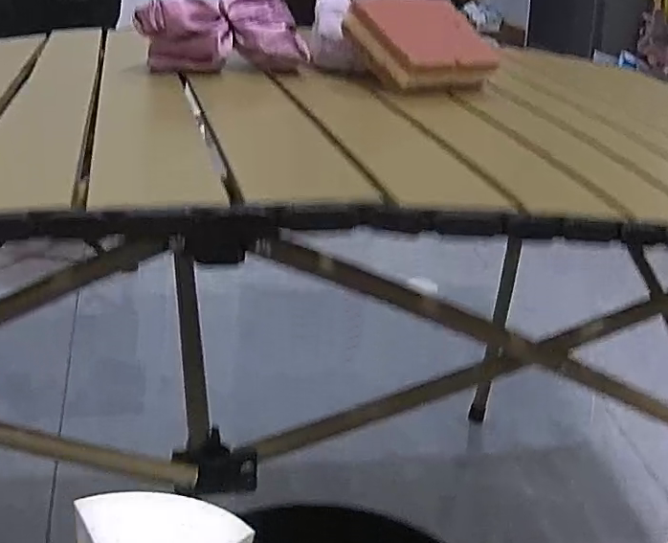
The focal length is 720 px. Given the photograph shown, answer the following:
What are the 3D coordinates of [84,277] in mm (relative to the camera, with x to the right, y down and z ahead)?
(-118, 1, 327)

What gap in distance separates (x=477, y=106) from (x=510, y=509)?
1.790ft

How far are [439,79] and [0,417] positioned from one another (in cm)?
72.3

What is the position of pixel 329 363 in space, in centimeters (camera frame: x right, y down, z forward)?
(-0.6, 13.7, 106.8)

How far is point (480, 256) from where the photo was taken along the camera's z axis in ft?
4.886

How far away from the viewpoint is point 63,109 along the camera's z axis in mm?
396

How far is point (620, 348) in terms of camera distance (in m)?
1.229

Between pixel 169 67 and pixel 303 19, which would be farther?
pixel 303 19

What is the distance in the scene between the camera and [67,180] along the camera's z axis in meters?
0.278

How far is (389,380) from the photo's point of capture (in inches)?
41.08

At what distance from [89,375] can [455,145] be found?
763 millimetres

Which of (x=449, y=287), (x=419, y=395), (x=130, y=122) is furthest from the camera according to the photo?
(x=449, y=287)

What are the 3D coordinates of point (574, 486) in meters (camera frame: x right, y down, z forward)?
(0.328, 0.265, 0.879)

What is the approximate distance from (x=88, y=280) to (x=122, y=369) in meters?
0.708

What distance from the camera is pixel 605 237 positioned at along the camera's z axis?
30.2 centimetres

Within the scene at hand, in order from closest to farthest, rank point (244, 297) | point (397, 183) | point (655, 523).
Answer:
point (397, 183) → point (655, 523) → point (244, 297)

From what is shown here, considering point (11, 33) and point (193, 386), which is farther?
point (11, 33)

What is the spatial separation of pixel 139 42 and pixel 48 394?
0.533 meters

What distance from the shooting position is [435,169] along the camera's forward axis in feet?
1.065

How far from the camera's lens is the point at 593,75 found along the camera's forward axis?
0.743m

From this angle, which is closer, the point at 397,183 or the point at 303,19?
the point at 397,183

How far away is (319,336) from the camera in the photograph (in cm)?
113.3

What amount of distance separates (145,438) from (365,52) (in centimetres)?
59.2
